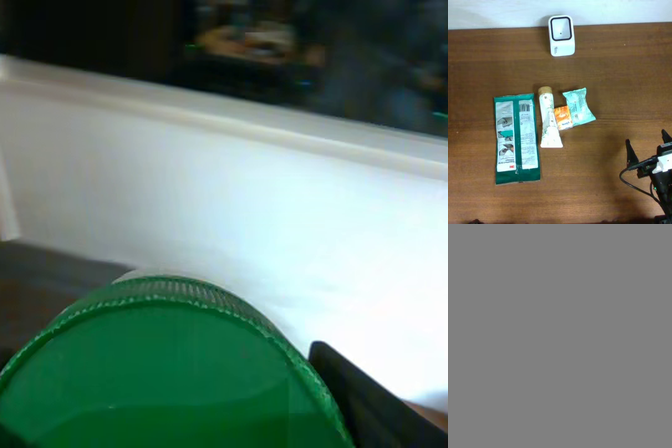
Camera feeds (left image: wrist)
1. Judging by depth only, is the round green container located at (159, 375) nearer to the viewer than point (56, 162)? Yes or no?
Yes
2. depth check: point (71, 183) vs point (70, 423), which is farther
Point (71, 183)
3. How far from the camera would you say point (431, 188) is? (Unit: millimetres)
506mm
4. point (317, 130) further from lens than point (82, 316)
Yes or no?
Yes
